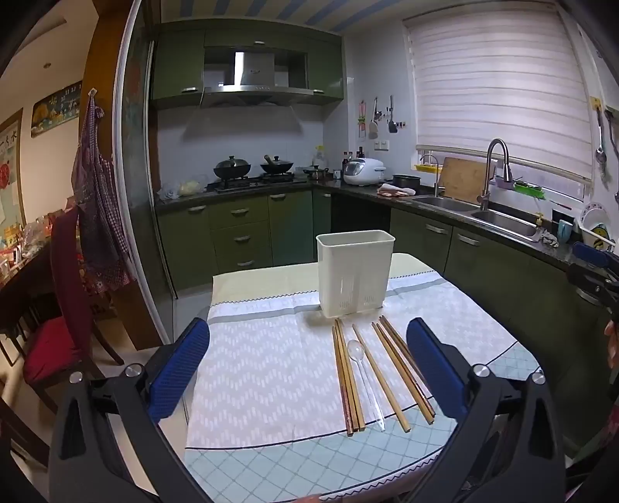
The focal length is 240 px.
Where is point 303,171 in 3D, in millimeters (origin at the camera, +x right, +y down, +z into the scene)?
(-41, -861, 2388)

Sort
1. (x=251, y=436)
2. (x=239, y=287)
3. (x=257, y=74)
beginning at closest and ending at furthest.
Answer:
(x=251, y=436)
(x=239, y=287)
(x=257, y=74)

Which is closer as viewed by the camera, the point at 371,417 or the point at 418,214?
the point at 371,417

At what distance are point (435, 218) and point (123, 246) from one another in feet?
4.980

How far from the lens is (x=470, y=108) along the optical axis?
111.1 cm

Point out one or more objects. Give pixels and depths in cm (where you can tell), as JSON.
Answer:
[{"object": "bench", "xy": [251, 371], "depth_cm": 34.8}, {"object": "clear plastic spoon", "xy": [361, 371]}, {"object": "white utensil holder", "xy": [354, 271], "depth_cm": 43.8}]

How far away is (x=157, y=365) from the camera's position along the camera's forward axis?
0.217 feet

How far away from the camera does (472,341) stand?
365 mm

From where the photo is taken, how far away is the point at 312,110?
90.45 inches

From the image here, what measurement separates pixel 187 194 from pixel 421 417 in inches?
77.78

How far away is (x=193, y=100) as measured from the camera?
154.8 centimetres

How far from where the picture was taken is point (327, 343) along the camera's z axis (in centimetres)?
40.8

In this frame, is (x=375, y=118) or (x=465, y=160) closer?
(x=465, y=160)

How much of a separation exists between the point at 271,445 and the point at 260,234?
178.4 centimetres

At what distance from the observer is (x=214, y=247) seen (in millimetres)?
1783

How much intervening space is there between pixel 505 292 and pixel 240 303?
3.270 ft

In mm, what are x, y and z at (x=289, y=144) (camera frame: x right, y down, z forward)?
(-188, -1151, 2316)

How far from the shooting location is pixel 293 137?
231.4cm
